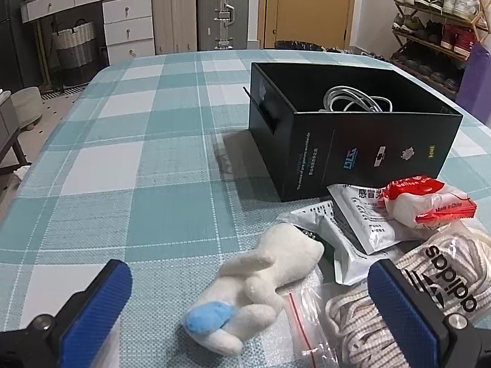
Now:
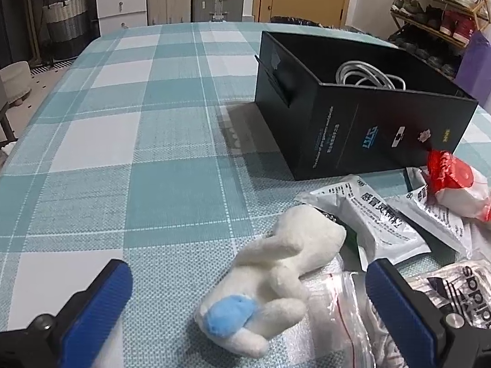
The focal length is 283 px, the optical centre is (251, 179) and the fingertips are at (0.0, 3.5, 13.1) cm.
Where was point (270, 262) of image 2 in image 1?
[247, 273]
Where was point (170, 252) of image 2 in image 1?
[165, 265]
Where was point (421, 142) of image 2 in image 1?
[405, 160]
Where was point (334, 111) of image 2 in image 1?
[312, 137]
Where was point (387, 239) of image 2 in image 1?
[362, 254]
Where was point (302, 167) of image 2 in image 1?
[287, 189]
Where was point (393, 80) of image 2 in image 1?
[379, 102]
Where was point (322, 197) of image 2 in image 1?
[302, 215]
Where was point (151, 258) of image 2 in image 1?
[148, 271]
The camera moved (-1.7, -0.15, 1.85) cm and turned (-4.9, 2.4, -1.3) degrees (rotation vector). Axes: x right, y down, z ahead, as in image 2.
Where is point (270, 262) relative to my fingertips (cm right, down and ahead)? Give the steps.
In image 1: (247, 273)
Lens distortion: small
Without the rotation = (247, 273) rotated by (4.9, -2.4, 1.3) degrees = (234, 247)
Shift in x = 234 − 270 = -36 px
Pixels from centre = 234 − 251 = -17 px
Depth = (focal length × move right − pixels from centre × move ahead) ÷ shift = (283 × (-1.7) − (-17) × 1.85) ÷ (-36) = (-481.1 − (-31.45)) ÷ (-36) = -449.65 ÷ (-36) = 12.5 cm
Right of the camera = (x − centre x) × depth ÷ focal length = (270 − 251) × 12.5 ÷ 283 = 0.8 cm
Down from the camera = (y − centre y) × depth ÷ focal length = (262 − 179) × 12.5 ÷ 283 = 3.7 cm
Offset = (right, down, depth) − fingertips = (0.8, 3.7, 12.5) − (0.0, 3.5, 13.1) = (0.8, 0.2, -0.6) cm
Would the fingertips close on that exact spot? yes
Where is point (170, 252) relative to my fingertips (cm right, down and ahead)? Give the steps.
In image 1: (165, 265)
Lens distortion: too large to triangulate
Depth ≈ 14.6 cm
Right of the camera ≈ -4.4 cm
Down from the camera ≈ 4.0 cm
Offset = (right, down, depth) − fingertips = (-4.4, 4.0, 14.6) − (0.0, 3.5, 13.1) = (-4.4, 0.5, 1.5) cm
Would the fingertips close on that exact spot? maybe
